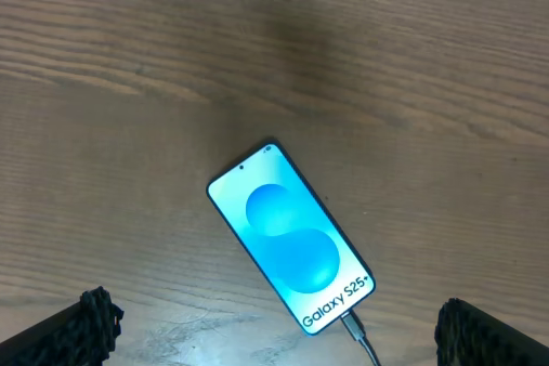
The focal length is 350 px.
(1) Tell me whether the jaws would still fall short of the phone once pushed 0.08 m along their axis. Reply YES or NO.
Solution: YES
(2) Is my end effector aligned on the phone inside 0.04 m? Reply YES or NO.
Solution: NO
